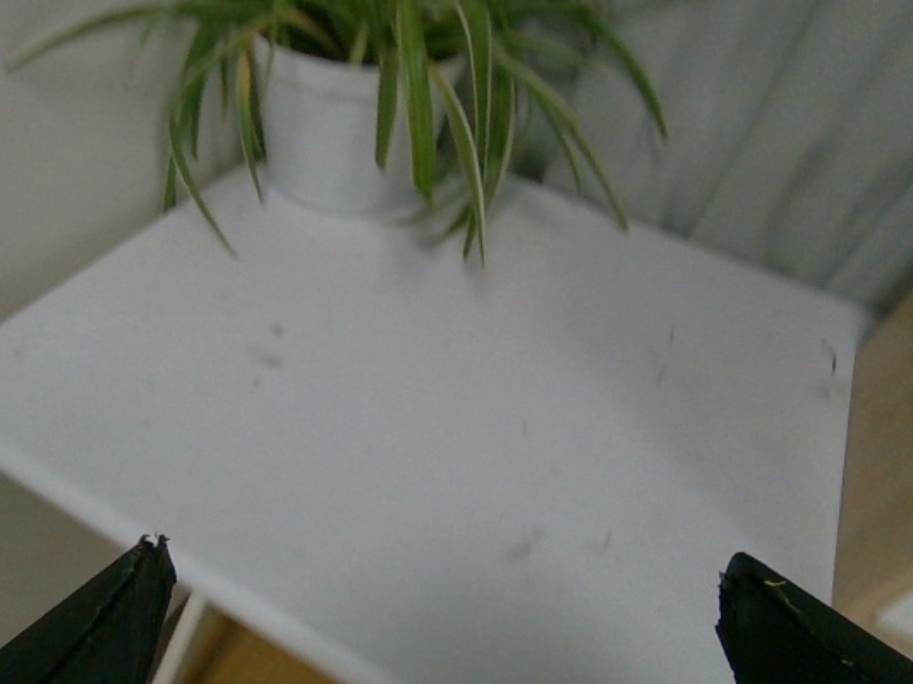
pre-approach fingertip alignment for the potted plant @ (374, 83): 0.7 cm left; 2.6 cm up
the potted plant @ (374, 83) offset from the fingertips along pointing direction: 42.6 cm
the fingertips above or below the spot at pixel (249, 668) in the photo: above
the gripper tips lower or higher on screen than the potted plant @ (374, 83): lower
